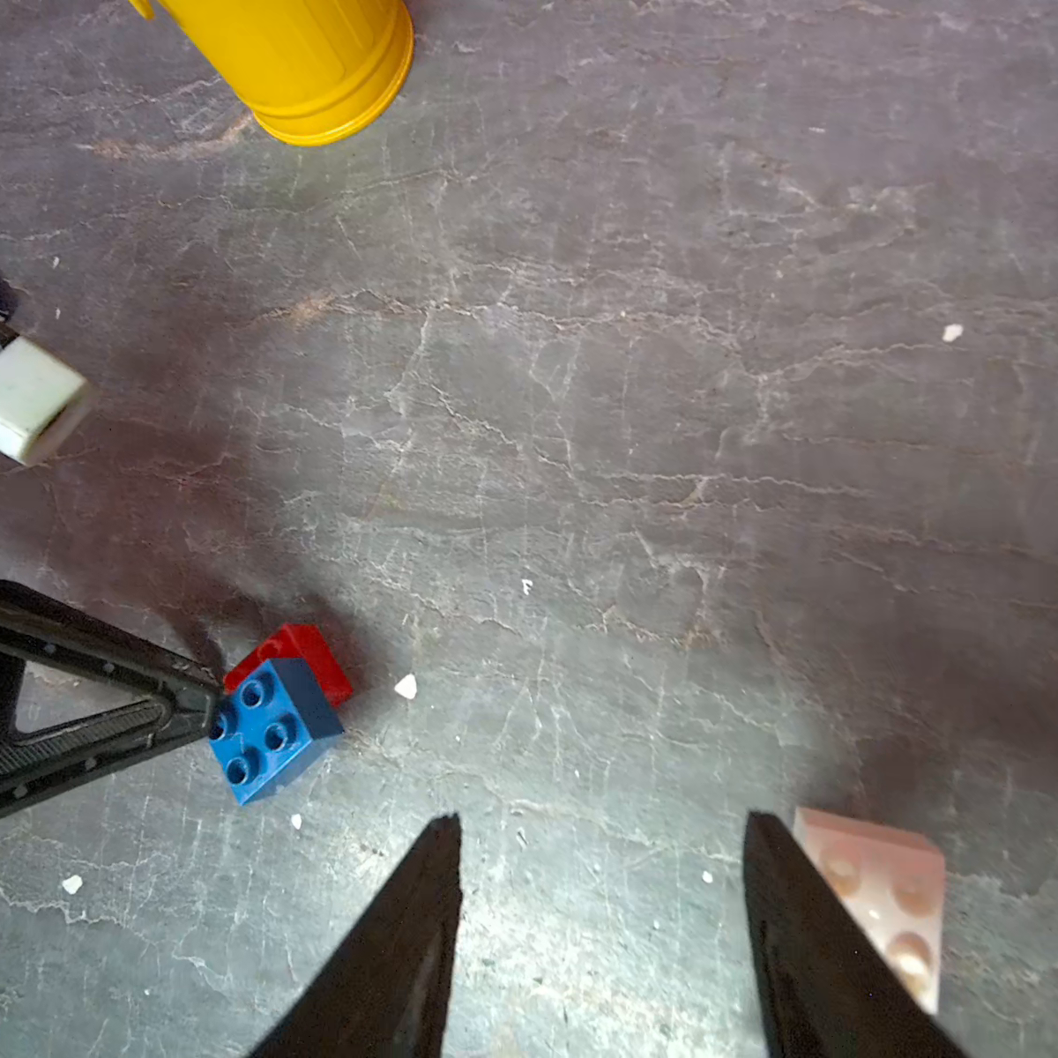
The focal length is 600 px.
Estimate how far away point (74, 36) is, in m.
0.34
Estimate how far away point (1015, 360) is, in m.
0.21
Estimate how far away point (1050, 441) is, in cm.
20.7
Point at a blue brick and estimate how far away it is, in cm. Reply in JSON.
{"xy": [278, 729], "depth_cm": 19.6}
